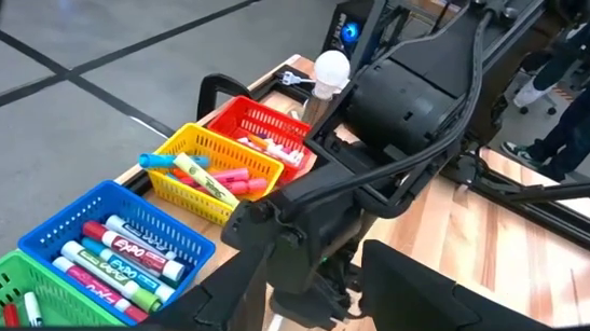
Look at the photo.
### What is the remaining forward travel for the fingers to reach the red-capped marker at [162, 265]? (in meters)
About 0.223 meters along the axis.

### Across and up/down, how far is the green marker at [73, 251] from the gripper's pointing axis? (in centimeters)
Move the gripper 23.3 centimeters left and 12.2 centimeters down.

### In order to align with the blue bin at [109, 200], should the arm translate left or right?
Left, that's it.

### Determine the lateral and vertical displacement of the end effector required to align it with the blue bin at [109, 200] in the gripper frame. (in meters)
In gripper coordinates, pointing the fingers straight at the blue bin at [109, 200] calls for a shift of 0.214 meters left and 0.084 meters down.

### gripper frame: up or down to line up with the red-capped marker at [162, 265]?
It's down in the gripper's frame.

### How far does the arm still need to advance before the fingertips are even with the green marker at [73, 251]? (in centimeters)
22.4 centimeters along the approach axis.

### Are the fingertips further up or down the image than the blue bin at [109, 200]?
The fingertips are further down in the image.

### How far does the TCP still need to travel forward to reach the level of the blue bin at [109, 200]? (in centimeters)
Approx. 27.8 centimeters.

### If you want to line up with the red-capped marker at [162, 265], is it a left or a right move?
Going by the photo, left.

